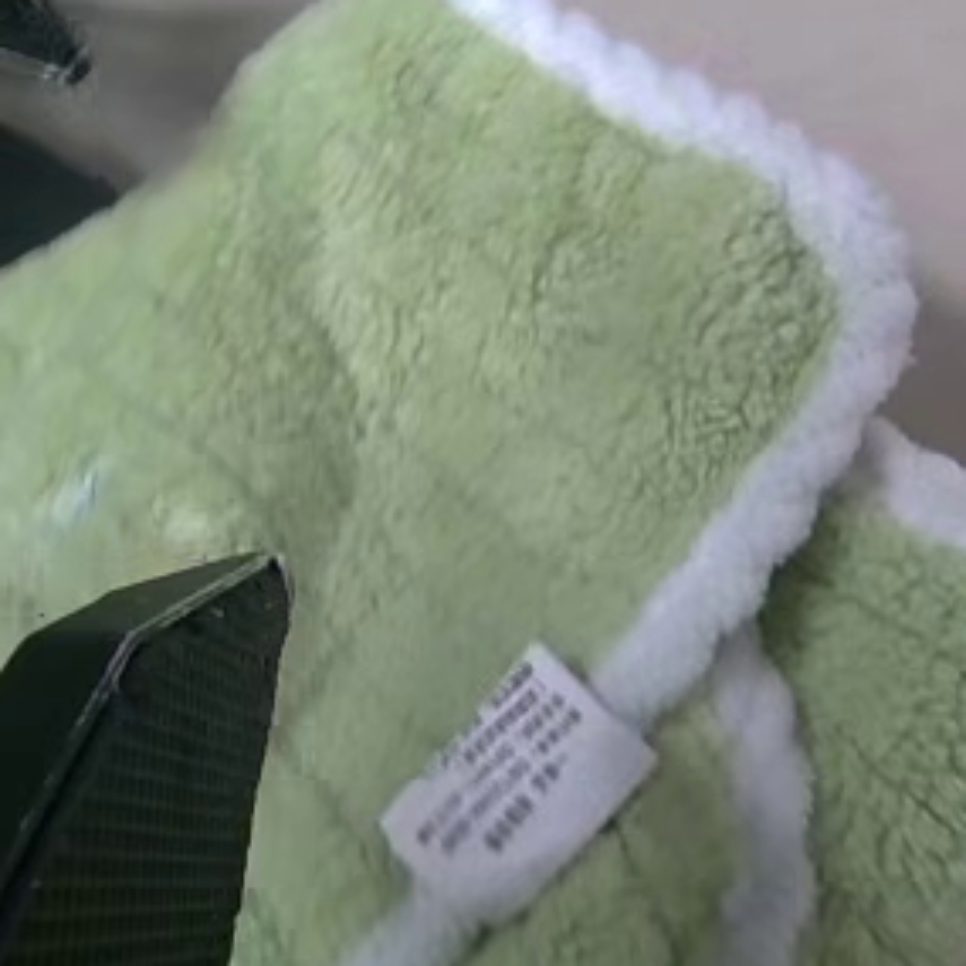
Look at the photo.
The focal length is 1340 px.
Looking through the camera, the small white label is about 145 mm away.
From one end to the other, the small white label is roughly 27 mm.
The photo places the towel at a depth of 167 mm.
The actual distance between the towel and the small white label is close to 40 mm.
